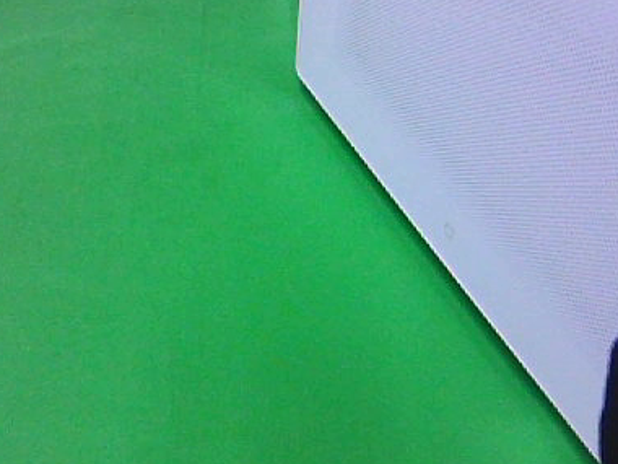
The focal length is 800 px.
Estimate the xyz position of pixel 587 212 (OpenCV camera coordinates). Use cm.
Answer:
(11.4, -0.8, 33.2)

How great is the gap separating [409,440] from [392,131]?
17.2cm

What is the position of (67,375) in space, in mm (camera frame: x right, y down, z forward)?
(-123, 73, 412)

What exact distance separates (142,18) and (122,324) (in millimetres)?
289

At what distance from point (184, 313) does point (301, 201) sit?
105 millimetres

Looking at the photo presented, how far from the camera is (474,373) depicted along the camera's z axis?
1.361 feet

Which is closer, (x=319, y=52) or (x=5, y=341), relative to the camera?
(x=5, y=341)

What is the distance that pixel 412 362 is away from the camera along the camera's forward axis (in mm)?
419

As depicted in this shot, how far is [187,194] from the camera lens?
0.495m

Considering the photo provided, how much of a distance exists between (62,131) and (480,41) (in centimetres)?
30.0

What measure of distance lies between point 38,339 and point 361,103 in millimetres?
229

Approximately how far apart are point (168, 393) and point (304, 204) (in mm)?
146

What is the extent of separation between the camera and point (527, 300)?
393 millimetres

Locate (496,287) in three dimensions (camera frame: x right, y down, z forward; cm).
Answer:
(9.6, 2.8, 41.5)

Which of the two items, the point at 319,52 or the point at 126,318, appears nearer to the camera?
the point at 126,318

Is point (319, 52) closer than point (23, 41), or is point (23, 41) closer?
point (319, 52)

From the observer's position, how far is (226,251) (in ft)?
1.528

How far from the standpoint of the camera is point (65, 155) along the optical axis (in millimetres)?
518

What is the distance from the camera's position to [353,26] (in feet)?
1.512

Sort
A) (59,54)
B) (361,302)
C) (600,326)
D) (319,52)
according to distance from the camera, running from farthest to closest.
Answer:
(59,54), (319,52), (361,302), (600,326)

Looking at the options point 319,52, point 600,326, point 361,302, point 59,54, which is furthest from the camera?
point 59,54

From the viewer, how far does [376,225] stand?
0.480 m

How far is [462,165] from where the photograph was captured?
405mm
